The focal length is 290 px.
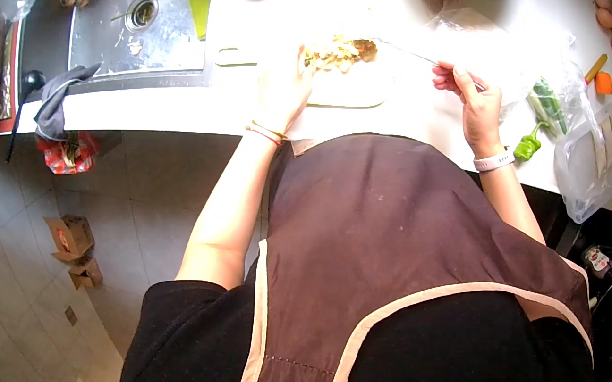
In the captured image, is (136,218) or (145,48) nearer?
(145,48)

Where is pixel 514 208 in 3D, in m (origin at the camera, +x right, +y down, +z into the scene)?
(0.267, 0.017, 0.304)

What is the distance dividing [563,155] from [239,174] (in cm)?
59.2

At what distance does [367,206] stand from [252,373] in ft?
0.558

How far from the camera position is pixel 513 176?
31.6 cm

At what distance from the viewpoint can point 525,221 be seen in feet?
0.980

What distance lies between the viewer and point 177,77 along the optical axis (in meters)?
0.454

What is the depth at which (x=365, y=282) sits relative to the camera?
0.639ft

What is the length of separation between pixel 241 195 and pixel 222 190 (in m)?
0.028

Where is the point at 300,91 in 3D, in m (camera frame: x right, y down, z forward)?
(-0.008, -0.133, 0.373)

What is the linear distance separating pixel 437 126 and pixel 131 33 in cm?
76.3

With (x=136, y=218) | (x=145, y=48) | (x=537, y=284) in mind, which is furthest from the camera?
(x=136, y=218)

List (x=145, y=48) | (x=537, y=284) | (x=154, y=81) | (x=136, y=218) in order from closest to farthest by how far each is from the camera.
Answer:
(x=537, y=284) < (x=154, y=81) < (x=145, y=48) < (x=136, y=218)

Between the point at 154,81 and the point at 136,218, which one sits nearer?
the point at 154,81

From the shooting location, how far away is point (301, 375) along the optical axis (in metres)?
0.149

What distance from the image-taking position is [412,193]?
28.0cm

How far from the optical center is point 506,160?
12.28 inches

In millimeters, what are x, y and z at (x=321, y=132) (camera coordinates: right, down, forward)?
(24, -90, 445)

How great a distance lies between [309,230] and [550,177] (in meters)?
0.571

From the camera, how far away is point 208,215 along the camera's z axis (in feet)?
1.183

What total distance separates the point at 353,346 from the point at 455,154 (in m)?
0.414

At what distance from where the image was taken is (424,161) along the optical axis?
0.330m
